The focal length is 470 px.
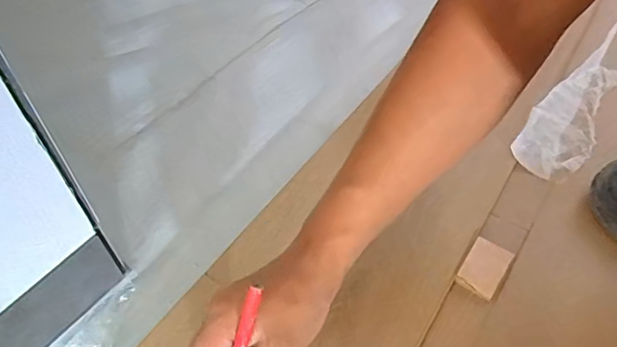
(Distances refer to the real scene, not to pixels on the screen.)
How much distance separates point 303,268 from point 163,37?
1.843 ft

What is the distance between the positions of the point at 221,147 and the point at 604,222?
445 millimetres

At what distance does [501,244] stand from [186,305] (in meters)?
0.319

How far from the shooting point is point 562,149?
22.19 inches

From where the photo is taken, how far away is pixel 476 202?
51.7 cm

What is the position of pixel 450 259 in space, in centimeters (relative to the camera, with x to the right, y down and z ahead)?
(14.1, 8.5, 47.0)

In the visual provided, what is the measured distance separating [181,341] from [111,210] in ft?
0.632

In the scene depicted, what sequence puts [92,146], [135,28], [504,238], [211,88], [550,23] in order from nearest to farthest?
[550,23] < [504,238] < [92,146] < [211,88] < [135,28]

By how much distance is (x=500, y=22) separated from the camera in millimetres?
325

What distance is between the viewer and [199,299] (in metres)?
0.446

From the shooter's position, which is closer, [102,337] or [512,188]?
[102,337]

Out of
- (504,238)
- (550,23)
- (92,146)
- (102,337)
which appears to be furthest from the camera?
(92,146)

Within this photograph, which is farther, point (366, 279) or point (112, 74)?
point (112, 74)

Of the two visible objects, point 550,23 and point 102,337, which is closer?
point 550,23

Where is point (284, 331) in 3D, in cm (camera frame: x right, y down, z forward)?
(-1.7, 10.8, 32.3)

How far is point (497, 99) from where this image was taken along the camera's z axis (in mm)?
349

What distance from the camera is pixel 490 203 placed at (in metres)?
0.517

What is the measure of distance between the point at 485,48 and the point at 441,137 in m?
0.069

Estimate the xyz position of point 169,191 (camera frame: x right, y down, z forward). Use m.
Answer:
(-0.165, 0.021, 0.562)

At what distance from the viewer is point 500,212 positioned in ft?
1.677

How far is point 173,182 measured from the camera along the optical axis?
1.876ft

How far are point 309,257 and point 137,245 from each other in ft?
0.758

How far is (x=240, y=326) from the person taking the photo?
319 mm
